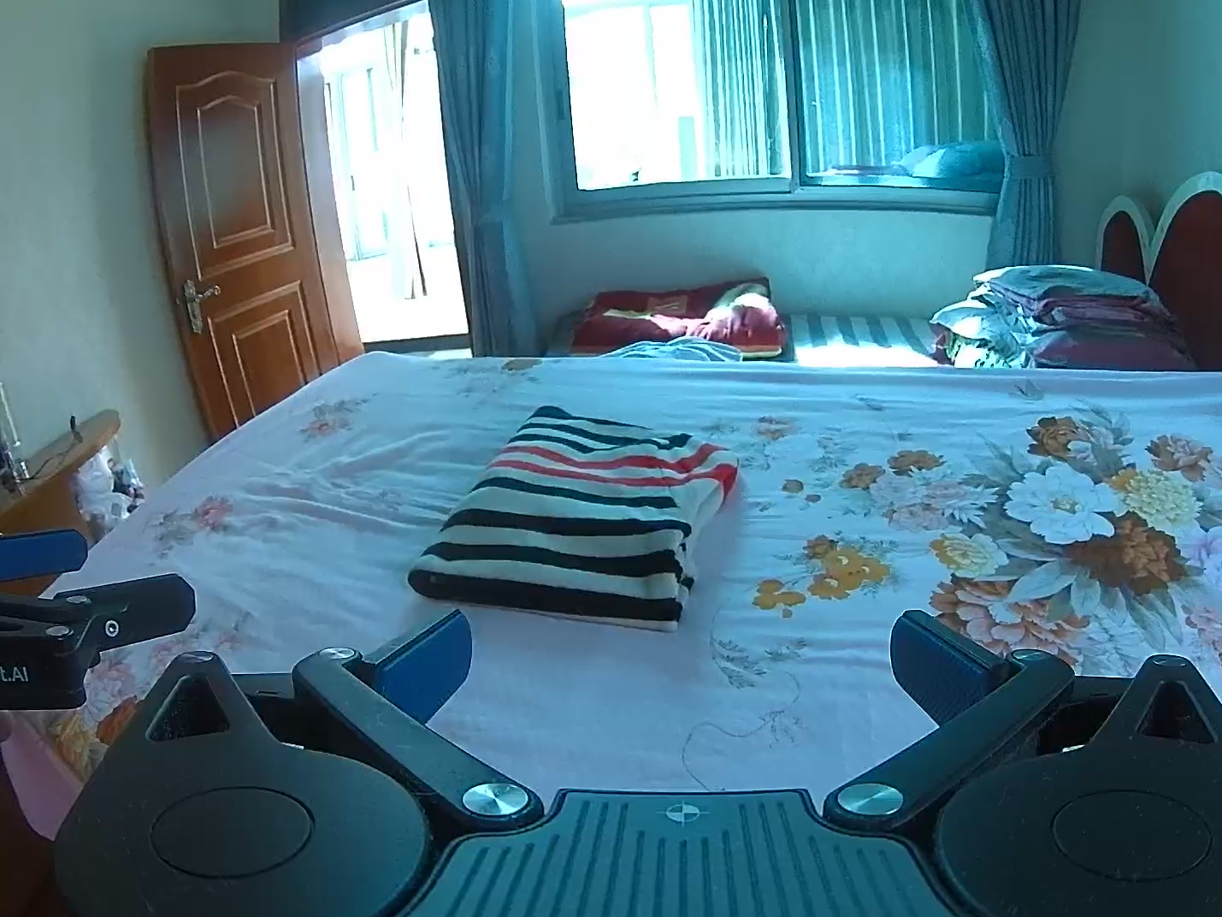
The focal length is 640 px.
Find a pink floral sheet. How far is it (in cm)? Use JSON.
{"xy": [1104, 520], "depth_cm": 52.3}
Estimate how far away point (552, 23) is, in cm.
192.7
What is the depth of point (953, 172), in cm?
207.1
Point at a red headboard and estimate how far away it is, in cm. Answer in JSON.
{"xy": [1213, 257], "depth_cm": 119.0}
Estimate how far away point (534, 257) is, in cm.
228.3
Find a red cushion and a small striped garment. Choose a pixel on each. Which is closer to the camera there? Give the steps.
Red cushion: pixel (738, 316), depth ≈ 184.4 cm
Small striped garment: pixel (581, 520), depth ≈ 51.1 cm
Comparison: 51.1 < 184.4
Answer: small striped garment
